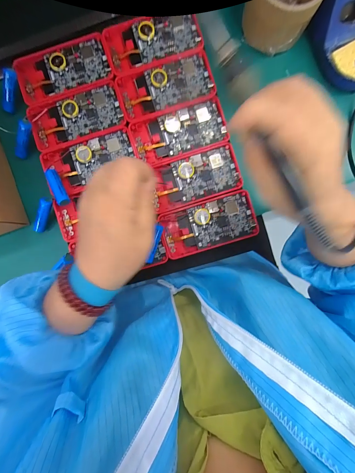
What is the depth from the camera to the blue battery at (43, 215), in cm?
30.2
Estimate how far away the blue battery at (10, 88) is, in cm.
30.0
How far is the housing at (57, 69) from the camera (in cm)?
30.1
